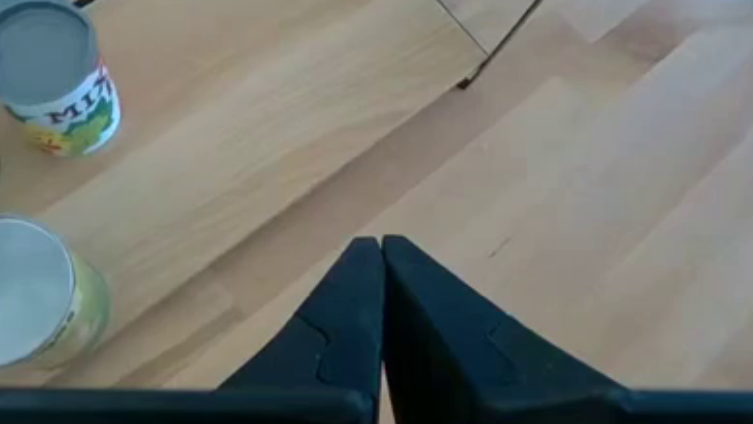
2 cm: is the pink-labelled can at (41, 70) wider than that? (Y/N)
Y

Estimate the physical length of the pink-labelled can at (41, 70) from the picture. Use centimeters. Leave out the unit.
9.5

So how far away from us is the pink-labelled can at (41, 70) in this picture? Use centimeters. Leave out the unit.
32.9

